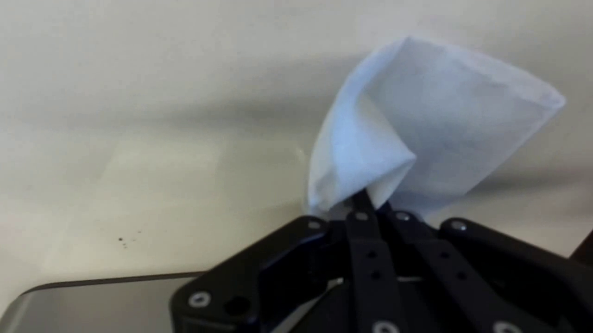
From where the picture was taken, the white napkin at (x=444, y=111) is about 16.3 cm away.
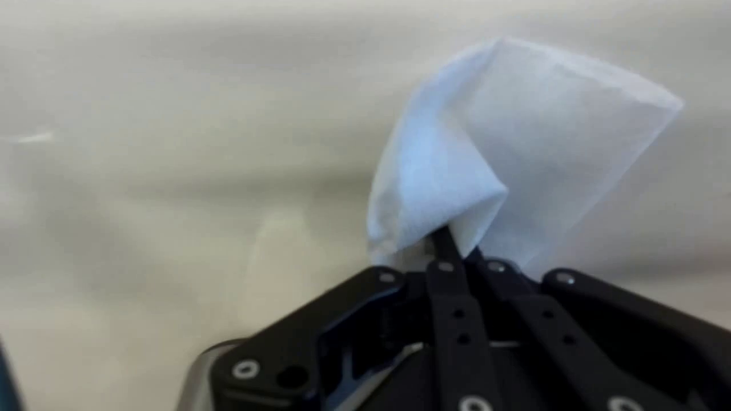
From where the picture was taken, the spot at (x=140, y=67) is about 13.7 cm away.
